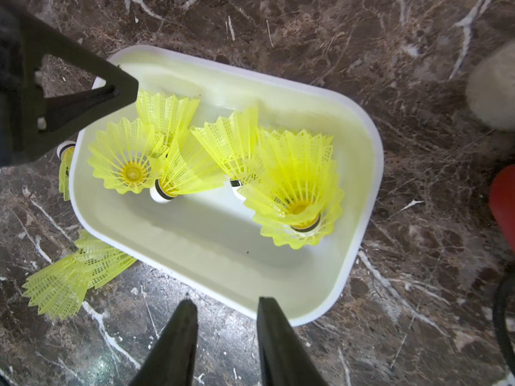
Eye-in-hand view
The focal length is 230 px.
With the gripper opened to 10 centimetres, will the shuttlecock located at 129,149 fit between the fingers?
yes
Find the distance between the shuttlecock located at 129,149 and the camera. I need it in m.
~0.222 metres
